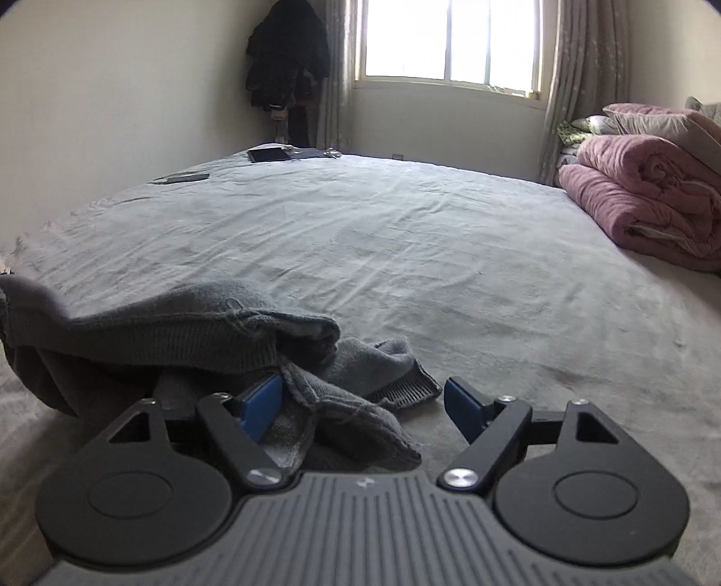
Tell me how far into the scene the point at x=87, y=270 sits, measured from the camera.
About 419 millimeters

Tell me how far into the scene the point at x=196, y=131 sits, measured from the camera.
About 1777 millimeters

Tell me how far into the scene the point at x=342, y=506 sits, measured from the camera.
About 52 millimeters

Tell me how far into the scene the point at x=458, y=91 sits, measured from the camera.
About 1988 millimeters

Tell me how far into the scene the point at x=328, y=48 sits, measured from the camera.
About 1949 millimeters

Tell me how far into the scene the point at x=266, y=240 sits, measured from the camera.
About 522 millimeters

